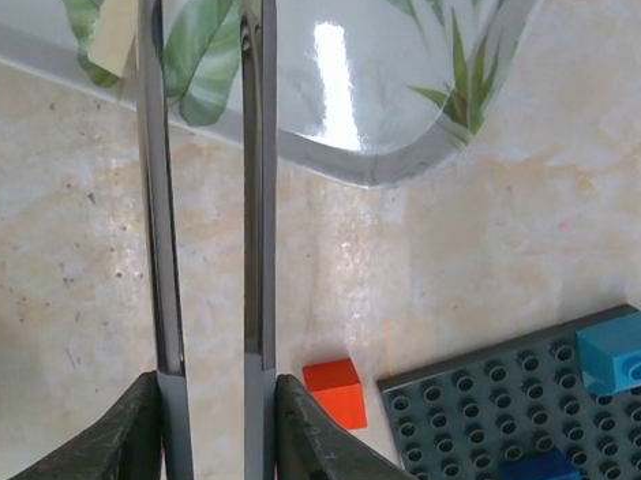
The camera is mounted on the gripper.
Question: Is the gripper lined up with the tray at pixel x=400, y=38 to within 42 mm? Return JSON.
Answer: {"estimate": false}

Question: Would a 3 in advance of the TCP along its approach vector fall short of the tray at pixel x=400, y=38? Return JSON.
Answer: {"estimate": true}

